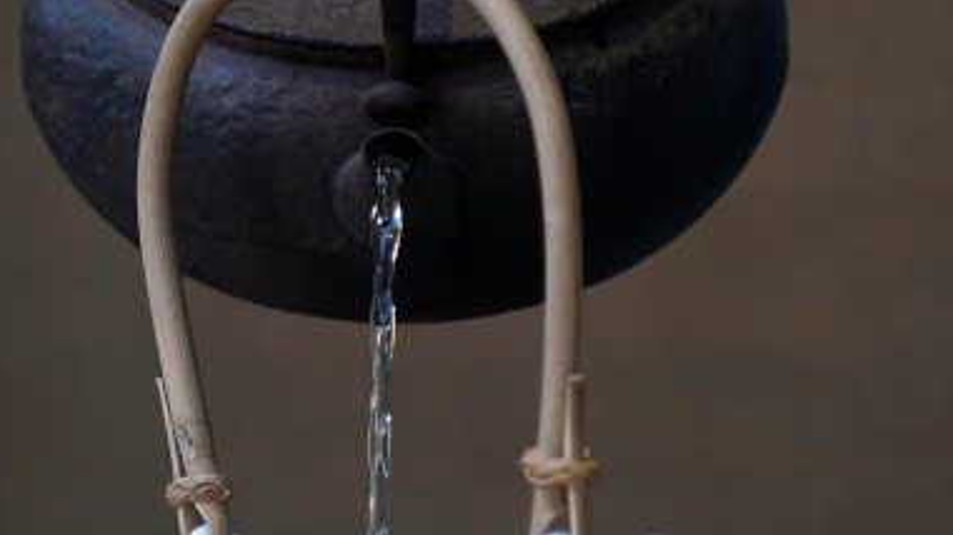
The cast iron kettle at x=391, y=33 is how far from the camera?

About 98 cm from the camera.

